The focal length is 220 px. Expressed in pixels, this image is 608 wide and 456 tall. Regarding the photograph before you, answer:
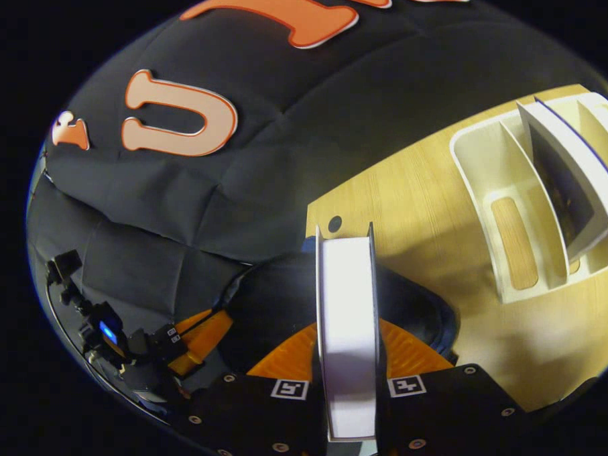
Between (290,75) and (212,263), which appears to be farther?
(212,263)

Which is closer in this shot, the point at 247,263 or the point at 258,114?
the point at 258,114

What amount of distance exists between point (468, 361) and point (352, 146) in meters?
0.59

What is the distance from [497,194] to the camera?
267 millimetres

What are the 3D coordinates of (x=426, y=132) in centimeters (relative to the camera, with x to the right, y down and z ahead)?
(29.2, -27.8, 42.2)

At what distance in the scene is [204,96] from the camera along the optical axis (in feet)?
0.95

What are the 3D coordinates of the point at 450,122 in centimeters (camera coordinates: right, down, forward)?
(34.1, -30.4, 37.4)

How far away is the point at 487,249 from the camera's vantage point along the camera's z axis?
273 millimetres

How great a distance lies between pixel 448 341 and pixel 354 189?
50.7 centimetres

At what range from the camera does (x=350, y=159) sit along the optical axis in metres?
0.53

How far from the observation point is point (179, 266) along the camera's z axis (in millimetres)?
668

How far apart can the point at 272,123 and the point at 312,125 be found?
3.28 inches

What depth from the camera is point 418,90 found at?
0.30 meters

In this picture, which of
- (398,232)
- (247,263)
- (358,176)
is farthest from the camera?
(247,263)

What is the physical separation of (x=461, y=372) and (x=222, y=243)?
712 millimetres

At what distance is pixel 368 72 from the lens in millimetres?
267

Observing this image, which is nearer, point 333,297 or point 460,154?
point 333,297

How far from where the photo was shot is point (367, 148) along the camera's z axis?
1.613 feet

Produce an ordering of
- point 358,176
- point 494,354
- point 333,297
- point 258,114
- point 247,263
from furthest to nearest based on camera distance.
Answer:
point 247,263
point 358,176
point 258,114
point 494,354
point 333,297

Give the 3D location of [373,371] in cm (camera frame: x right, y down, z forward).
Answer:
(3.6, 9.5, 9.4)

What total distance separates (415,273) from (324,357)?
0.35 meters

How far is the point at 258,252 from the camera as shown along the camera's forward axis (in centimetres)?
75.9

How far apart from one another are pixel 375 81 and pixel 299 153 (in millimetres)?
268
